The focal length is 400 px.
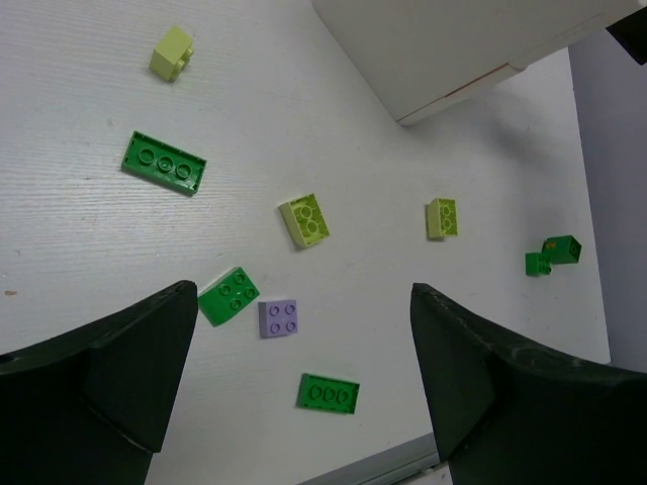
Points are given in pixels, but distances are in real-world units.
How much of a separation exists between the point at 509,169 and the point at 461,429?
1.936 ft

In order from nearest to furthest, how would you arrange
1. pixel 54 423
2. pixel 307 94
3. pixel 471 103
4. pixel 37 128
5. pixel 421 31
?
pixel 54 423, pixel 37 128, pixel 421 31, pixel 307 94, pixel 471 103

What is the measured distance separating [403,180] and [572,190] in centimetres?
39.9

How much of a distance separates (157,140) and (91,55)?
88 millimetres

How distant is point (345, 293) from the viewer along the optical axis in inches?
16.91

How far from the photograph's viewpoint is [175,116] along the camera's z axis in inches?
14.04

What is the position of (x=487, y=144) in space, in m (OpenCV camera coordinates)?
(0.253, -0.149, 0.581)

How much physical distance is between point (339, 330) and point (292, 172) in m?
0.17

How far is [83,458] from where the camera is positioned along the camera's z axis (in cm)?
7.9

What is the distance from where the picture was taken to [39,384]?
0.07m

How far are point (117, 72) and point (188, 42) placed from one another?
0.07 metres

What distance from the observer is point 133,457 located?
3.93 inches

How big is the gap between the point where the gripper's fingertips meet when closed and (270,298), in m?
0.24

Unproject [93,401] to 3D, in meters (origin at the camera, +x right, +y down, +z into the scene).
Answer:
(-0.046, 0.032, 0.081)

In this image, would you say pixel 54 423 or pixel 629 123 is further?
pixel 629 123

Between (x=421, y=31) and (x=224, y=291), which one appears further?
(x=421, y=31)

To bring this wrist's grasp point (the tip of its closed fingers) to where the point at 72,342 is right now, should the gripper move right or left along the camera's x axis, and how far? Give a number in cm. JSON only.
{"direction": "left", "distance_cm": 4.9}

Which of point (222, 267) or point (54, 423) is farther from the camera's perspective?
point (222, 267)

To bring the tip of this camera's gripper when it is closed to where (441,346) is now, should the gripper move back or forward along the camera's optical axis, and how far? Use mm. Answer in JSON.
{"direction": "back", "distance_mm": 38}

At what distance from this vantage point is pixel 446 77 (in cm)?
39.8

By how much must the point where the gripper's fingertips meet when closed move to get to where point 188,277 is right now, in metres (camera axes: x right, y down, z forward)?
(-0.107, 0.011, 0.200)

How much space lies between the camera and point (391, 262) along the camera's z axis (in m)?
0.47

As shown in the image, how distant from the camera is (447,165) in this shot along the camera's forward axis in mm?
533

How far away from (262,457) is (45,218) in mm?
275

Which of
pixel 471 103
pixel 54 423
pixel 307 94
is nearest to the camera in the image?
pixel 54 423

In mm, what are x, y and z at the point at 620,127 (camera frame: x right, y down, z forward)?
(555, -216, 716)

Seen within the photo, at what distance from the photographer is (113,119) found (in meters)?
0.33
